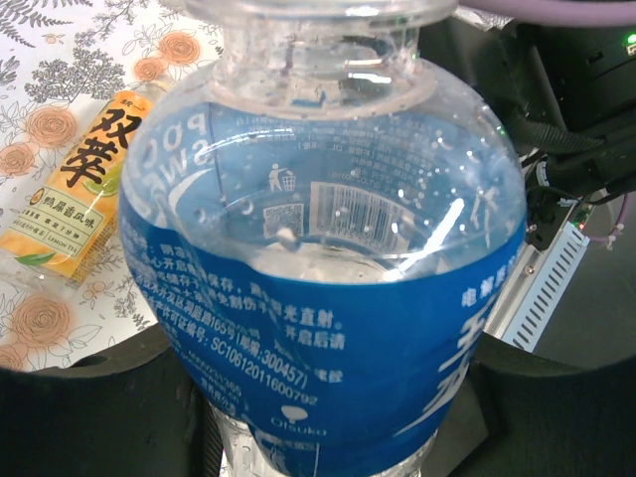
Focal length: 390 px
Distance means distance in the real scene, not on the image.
the spot at pixel (133, 57) ↔ the spot at pixel (303, 419) distance:
42.8 centimetres.
the spot at pixel (542, 50) ↔ the spot at pixel (408, 301) distance:
21.0 centimetres.
the spot at pixel (553, 394) ↔ the spot at pixel (573, 326) distance:
50.0 centimetres.
foreground pick, the spot at pixel (57, 90) vs the spot at pixel (553, 394):
The spot at pixel (553, 394).
the spot at pixel (542, 50) distance to camera:
20.0 centimetres.
the spot at pixel (408, 301) z distance from camera:
5.2 centimetres.
viewer distance to the spot at pixel (133, 57):
38.8 centimetres.
